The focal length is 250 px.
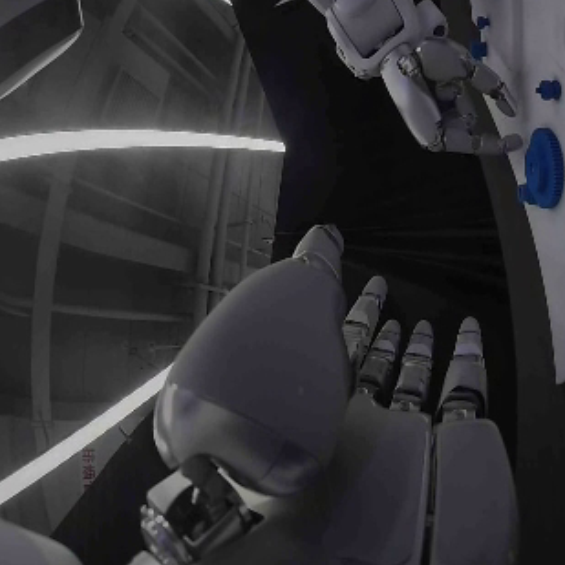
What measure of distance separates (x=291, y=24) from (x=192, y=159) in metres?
1.909

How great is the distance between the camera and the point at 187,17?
2.184m

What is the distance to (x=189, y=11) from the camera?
2179 mm

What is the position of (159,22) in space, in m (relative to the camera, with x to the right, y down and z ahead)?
(-1.430, -2.237, 1.959)

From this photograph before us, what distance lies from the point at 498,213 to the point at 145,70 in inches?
117.09

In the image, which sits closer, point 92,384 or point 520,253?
point 520,253

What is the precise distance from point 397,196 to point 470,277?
516 mm

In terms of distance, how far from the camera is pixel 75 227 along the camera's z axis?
161.0 cm

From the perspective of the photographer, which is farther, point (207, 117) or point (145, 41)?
point (207, 117)

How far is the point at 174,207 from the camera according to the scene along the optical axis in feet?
8.358

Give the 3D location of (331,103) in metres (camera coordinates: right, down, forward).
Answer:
(0.283, -0.834, 1.268)

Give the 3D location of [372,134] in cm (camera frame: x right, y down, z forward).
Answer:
(50.7, -66.6, 123.8)

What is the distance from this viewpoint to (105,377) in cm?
214.8

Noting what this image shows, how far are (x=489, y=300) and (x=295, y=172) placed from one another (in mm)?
1280

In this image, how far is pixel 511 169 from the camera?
241 mm

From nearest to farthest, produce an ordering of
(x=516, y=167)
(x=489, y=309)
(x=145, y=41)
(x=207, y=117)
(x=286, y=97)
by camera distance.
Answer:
(x=516, y=167)
(x=489, y=309)
(x=286, y=97)
(x=145, y=41)
(x=207, y=117)

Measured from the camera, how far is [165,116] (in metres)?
2.292

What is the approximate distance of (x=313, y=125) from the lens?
55.39 inches

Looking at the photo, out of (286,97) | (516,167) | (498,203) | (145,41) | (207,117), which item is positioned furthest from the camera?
(207,117)

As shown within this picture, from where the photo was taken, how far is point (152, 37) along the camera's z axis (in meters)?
1.957

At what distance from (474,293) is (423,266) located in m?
0.248

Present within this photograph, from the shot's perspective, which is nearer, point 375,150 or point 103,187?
point 375,150

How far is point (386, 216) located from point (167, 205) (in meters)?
2.239
